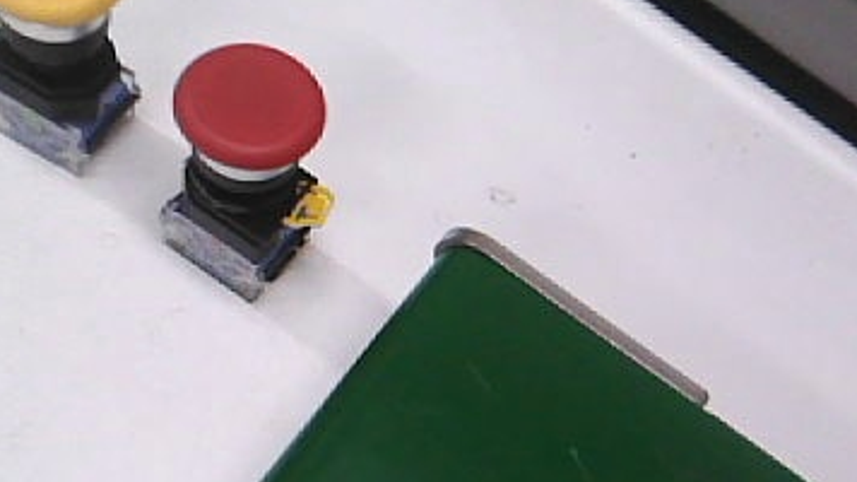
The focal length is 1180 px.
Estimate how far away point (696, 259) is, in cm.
41.3
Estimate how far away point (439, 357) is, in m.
0.292
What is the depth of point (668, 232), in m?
0.414
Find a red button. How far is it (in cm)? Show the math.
Location: (249, 107)
Endpoints: (174, 106), (323, 106)
Size in the image = 323 - 174 = 149 px
True size ≈ 3.7 cm
Distance from the camera = focal length * true size / size in the image = 1180 * 3.7 / 149 = 29.3 cm
